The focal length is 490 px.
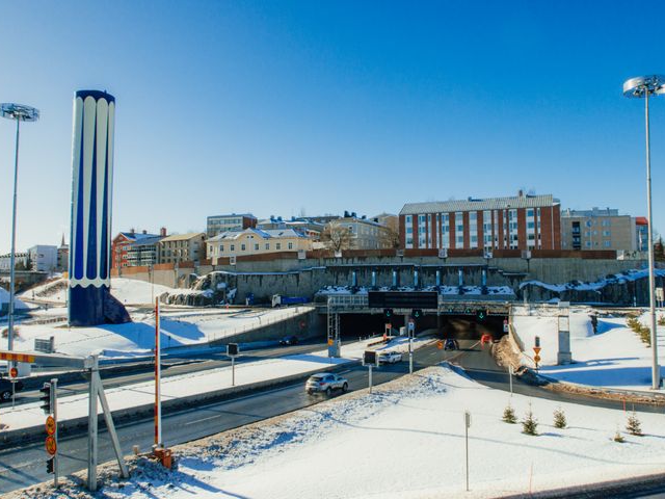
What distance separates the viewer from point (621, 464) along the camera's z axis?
1498 cm

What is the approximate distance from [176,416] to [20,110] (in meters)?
25.2

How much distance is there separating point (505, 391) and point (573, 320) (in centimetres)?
2282

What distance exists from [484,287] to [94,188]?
57541 millimetres

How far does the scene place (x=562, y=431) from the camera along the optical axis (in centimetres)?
1905

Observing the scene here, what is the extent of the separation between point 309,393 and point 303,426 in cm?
736

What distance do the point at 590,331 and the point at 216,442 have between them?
38.3 m

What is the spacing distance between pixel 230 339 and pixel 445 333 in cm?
3033

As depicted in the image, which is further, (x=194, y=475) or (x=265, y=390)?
(x=265, y=390)

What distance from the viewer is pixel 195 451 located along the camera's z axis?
16.1 m

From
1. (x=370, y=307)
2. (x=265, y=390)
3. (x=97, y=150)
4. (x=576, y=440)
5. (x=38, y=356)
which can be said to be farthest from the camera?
(x=370, y=307)

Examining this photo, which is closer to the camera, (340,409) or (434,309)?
(340,409)

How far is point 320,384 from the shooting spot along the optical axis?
88.4 ft

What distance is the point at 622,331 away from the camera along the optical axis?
138 feet

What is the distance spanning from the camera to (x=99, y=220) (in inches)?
1834

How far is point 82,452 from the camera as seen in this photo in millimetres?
17115

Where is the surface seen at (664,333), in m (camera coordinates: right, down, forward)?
(27.35, 6.90, 39.77)

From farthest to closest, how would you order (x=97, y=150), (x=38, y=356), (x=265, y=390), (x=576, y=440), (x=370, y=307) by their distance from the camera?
(x=370, y=307) > (x=97, y=150) > (x=265, y=390) > (x=576, y=440) > (x=38, y=356)

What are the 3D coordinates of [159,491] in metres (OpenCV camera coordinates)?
(-4.62, 6.47, 13.26)

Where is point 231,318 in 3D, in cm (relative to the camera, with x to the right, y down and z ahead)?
(-1239, 849, 6056)

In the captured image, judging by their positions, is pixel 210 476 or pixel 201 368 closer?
pixel 210 476

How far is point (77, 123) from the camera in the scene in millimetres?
46540

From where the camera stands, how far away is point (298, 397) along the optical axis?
26.1 metres
